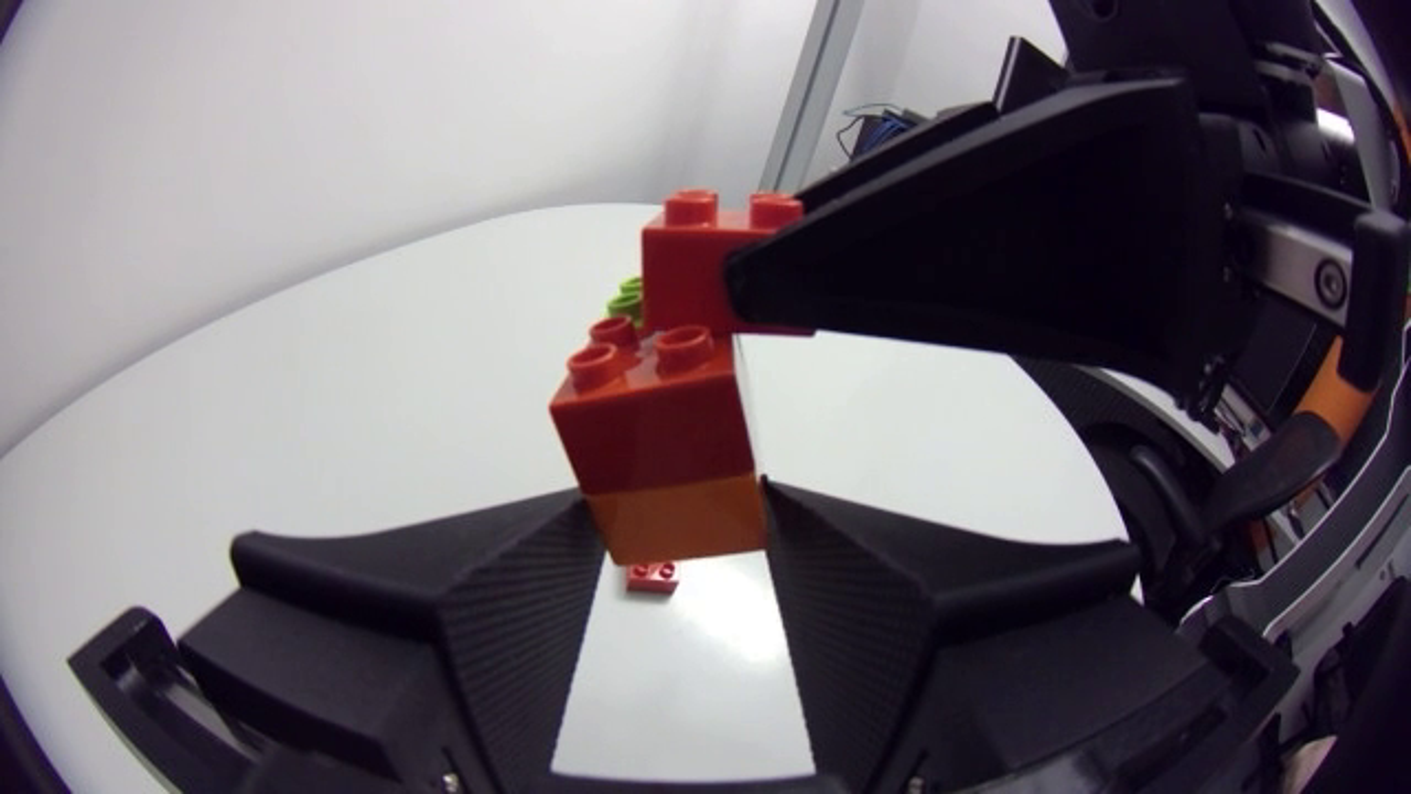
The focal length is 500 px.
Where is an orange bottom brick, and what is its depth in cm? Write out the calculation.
Pixel: (697, 519)
Edges: (600, 532), (764, 510)
Apparent span = sqrt((764 - 600)^2 + (532 - 510)^2) = 165 px
Physical span: about 3.3 cm
Distance = focal length * physical span / apparent span = 500 * 3.3 / 165 = 10.0 cm
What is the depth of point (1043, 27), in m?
0.97
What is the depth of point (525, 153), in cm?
65.8
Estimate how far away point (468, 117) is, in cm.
54.9
